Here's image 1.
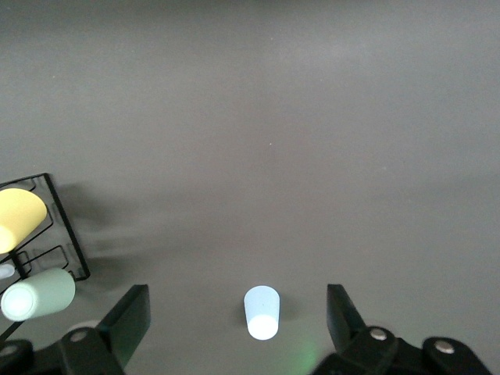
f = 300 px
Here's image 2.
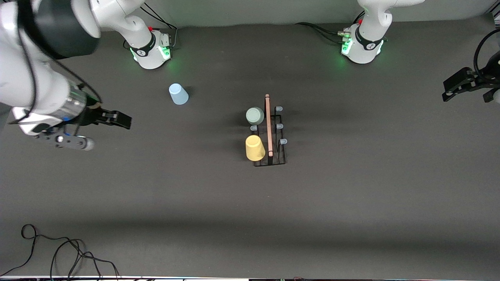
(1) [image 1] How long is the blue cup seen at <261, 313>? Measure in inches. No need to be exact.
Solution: 4
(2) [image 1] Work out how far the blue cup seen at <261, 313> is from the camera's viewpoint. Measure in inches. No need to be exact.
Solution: 22
